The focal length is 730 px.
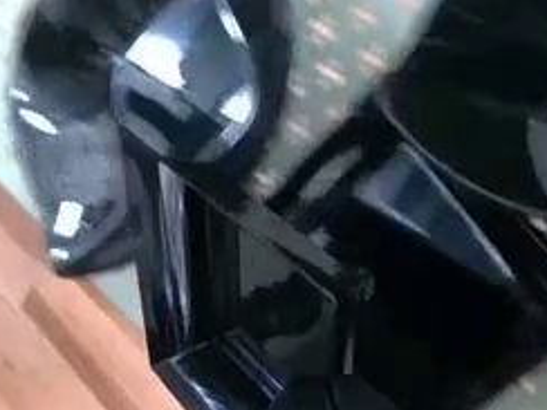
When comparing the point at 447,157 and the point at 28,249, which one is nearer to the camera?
the point at 447,157

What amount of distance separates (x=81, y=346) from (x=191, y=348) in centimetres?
30.7

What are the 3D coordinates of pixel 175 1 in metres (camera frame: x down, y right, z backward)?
(-0.048, -0.023, -0.179)

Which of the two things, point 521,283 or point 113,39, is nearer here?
point 521,283

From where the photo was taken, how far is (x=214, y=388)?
0.131 meters

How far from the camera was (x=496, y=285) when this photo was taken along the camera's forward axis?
0.134m

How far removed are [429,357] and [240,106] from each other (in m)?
0.071

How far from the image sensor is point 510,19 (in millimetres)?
130

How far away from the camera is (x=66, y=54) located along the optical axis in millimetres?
195

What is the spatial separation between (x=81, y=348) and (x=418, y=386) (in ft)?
1.061

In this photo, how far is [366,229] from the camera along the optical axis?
0.142m

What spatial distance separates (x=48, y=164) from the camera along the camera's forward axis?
0.199m

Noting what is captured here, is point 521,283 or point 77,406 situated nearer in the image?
point 521,283

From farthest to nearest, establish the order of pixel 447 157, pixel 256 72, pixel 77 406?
pixel 77 406
pixel 256 72
pixel 447 157

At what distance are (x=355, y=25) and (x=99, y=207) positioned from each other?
0.078 metres

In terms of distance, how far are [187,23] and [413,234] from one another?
0.077 meters

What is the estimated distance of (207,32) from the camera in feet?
0.568

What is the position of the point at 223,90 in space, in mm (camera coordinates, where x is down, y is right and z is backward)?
(-26, -12, -169)

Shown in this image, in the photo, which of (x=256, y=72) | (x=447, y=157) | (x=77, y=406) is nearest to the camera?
(x=447, y=157)

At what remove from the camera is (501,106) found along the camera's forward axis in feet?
0.420

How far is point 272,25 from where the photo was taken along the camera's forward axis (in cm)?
16.7

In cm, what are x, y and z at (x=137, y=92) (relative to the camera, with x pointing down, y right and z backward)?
(-2.7, -3.3, -18.1)

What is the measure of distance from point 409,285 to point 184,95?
2.84 inches
